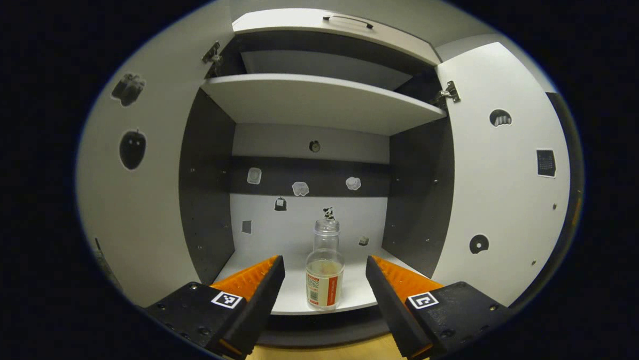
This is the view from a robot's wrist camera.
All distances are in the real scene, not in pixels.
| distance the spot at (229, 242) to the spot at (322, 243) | 326 mm |
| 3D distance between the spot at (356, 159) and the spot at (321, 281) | 384 mm |
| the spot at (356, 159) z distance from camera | 491 mm |
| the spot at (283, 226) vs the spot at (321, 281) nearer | the spot at (321, 281) |
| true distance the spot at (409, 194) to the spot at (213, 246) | 496 mm |
